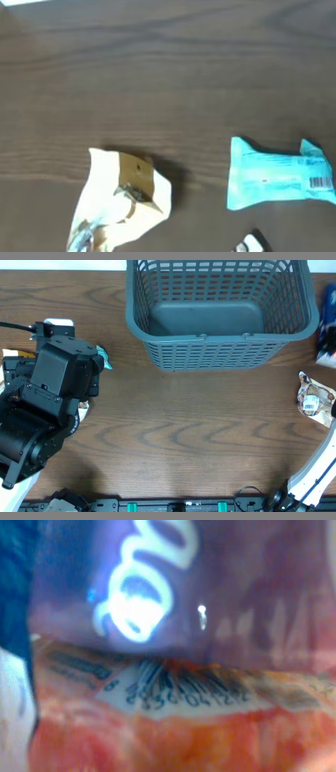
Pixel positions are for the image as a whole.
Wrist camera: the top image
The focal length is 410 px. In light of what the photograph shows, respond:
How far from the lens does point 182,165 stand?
0.524 m

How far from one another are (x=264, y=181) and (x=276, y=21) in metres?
0.254

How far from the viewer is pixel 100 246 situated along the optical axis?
0.482 m

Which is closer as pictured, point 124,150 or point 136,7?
point 124,150

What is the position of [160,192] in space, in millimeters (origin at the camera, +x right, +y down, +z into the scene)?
(-8, 79, 477)

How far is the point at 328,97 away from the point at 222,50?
16.7 cm

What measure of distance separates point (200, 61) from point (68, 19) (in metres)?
0.283

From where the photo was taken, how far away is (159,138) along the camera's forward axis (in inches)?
21.90

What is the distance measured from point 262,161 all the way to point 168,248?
155mm

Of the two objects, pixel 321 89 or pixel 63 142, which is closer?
pixel 321 89

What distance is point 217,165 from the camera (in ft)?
1.662

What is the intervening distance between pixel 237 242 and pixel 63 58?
43.1cm

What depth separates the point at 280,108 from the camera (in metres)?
0.513

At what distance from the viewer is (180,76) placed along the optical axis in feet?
1.944

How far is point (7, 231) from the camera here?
57.4 centimetres

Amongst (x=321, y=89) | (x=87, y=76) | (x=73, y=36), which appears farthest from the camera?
(x=73, y=36)

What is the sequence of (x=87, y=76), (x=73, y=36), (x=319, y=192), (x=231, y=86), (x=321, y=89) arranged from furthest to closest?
(x=73, y=36)
(x=87, y=76)
(x=231, y=86)
(x=321, y=89)
(x=319, y=192)

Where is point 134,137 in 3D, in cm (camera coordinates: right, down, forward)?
(-4.6, 1.7, 57.2)

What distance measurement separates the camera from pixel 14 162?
629 mm

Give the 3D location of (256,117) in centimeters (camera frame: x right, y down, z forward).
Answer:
(11.4, -1.0, 51.8)

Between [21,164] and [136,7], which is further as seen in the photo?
[136,7]

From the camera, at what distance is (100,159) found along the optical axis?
533 millimetres

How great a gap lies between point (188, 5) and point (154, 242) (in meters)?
0.372
